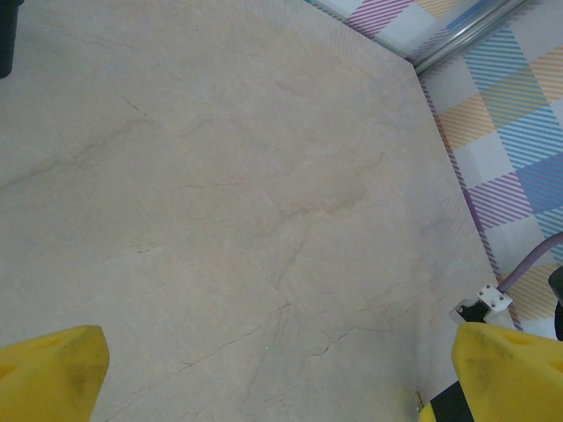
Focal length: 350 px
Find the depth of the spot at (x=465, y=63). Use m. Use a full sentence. From the viewpoint of this photo, the spot at (x=465, y=63) is 0.71 m away.
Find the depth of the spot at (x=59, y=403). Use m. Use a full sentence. From the viewpoint of this photo, the spot at (x=59, y=403) is 0.07 m away.
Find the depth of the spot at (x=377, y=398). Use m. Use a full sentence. From the viewpoint of this photo, the spot at (x=377, y=398) is 0.31 m away.
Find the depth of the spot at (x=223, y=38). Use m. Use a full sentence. From the viewpoint of this photo, the spot at (x=223, y=38) is 0.36 m away.
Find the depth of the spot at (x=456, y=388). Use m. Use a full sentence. From the viewpoint of this photo, the spot at (x=456, y=388) is 0.29 m away.
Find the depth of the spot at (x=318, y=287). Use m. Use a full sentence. From the viewpoint of this photo, the spot at (x=318, y=287) is 0.32 m away.
